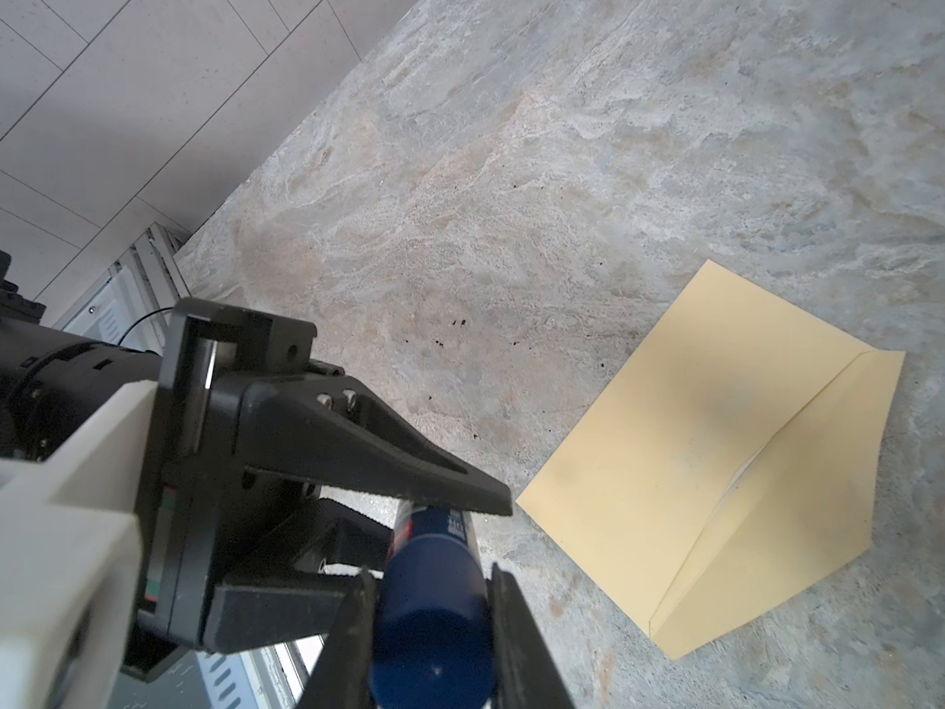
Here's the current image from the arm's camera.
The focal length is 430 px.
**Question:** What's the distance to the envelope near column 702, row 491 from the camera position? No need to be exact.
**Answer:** about 11 inches

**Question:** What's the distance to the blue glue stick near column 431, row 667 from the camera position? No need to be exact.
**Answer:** about 3 inches

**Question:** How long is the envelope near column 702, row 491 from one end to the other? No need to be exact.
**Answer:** about 9 inches

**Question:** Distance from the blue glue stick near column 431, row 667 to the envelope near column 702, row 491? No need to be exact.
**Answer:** about 11 inches

